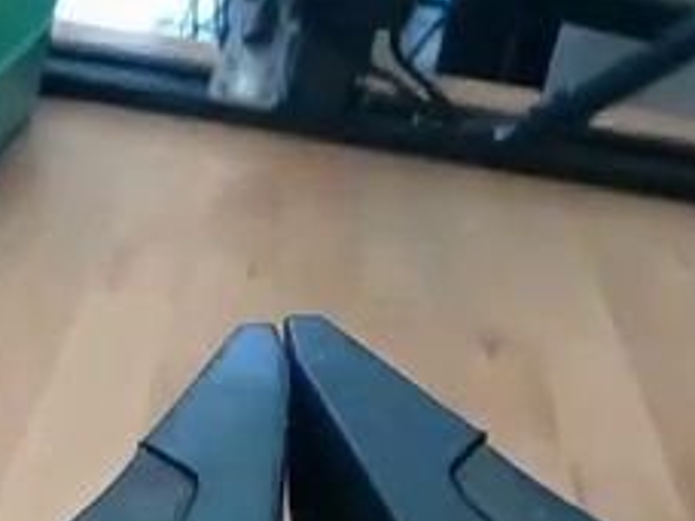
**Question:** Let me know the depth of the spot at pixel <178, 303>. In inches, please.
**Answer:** Somewhere near 19.9 in.

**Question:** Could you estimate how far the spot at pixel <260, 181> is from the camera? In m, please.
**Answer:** About 0.639 m.

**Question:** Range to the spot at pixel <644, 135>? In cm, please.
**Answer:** Depth: 78.9 cm.

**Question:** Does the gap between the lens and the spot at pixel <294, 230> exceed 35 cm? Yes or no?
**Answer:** yes

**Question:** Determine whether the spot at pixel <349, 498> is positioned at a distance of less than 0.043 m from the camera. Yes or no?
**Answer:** no

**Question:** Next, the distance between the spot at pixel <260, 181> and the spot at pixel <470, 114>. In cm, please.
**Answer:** Close to 18.8 cm.

